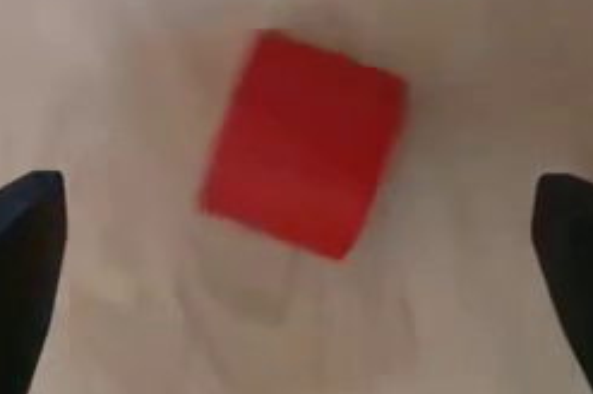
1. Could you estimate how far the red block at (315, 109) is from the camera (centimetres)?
14 centimetres
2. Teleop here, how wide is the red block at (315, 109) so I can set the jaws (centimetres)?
3 centimetres
